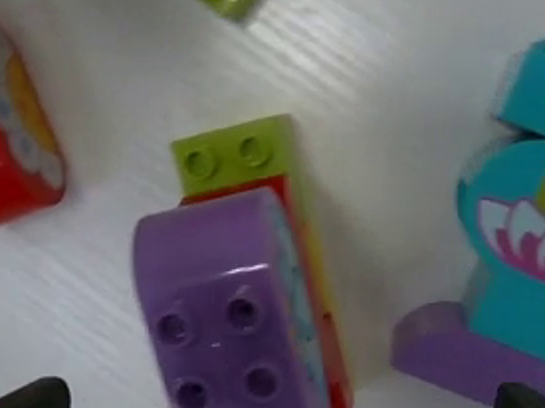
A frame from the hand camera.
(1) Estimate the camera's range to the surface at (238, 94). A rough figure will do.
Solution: 25 cm.
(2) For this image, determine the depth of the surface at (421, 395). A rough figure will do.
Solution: 26 cm.
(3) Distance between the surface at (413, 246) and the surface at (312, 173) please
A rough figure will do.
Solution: 4 cm.
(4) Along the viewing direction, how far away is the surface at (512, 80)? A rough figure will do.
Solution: 21 cm.
